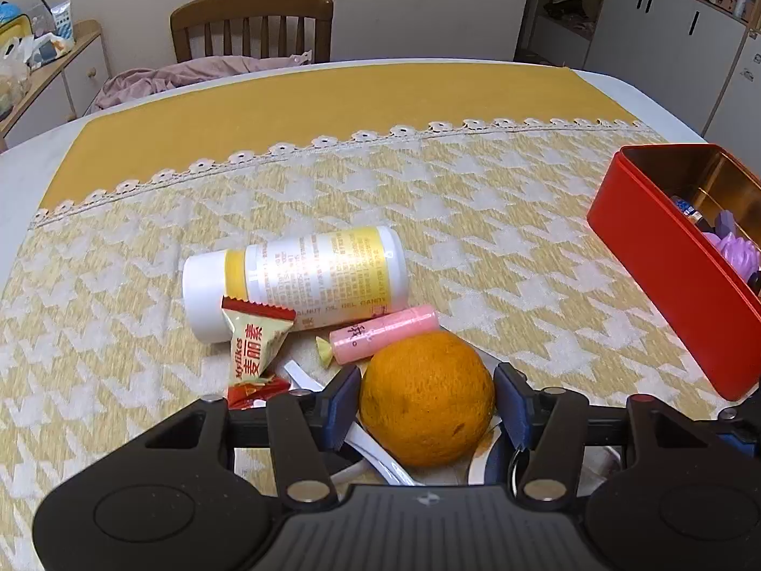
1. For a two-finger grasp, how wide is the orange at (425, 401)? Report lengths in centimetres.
4.9 centimetres
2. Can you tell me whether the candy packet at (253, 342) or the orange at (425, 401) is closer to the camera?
the orange
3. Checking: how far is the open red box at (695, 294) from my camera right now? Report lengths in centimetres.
21.1 centimetres
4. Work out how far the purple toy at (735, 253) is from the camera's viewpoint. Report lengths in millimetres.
215 millimetres
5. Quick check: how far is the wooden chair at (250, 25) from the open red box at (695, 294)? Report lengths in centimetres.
108.9 centimetres
